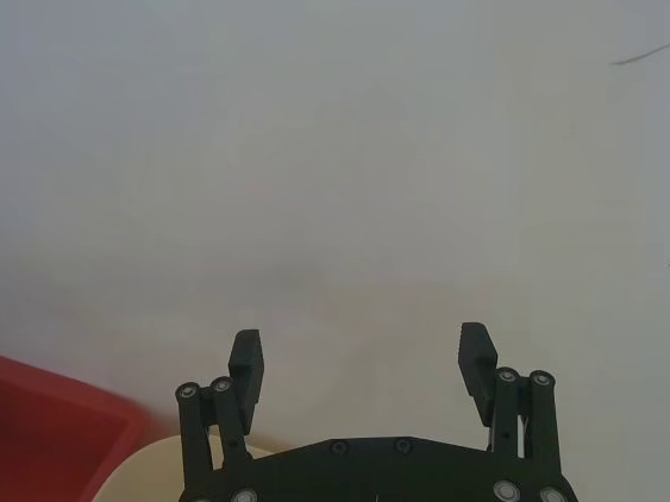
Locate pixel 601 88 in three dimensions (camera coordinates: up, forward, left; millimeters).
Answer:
(62, 175, -101)

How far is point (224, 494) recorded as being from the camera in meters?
0.10

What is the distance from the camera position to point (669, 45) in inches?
6.47

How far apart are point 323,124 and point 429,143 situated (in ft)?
0.15

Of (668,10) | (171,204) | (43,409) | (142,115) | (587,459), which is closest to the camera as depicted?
(668,10)

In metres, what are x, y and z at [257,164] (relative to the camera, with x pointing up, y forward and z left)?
(0.040, 0.216, 0.035)

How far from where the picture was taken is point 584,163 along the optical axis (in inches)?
7.46

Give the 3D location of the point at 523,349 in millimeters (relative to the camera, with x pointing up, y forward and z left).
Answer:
(-51, 242, -98)

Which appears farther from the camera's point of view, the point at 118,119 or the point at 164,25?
the point at 118,119

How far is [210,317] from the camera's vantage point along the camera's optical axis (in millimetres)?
272

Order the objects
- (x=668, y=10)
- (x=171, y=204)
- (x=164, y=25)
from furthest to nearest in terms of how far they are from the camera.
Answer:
(x=171, y=204)
(x=164, y=25)
(x=668, y=10)

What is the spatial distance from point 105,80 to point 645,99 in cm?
22.4

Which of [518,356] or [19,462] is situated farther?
[19,462]

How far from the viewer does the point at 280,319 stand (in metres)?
0.26

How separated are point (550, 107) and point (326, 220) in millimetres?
107

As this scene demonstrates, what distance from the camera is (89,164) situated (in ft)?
0.77

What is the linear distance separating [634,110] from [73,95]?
0.787ft

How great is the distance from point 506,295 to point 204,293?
161mm

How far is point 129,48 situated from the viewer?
0.658 ft

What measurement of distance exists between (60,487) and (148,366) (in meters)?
0.10

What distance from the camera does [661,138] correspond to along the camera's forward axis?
0.590 feet

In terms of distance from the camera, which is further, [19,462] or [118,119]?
[19,462]

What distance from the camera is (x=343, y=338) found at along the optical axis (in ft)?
0.86
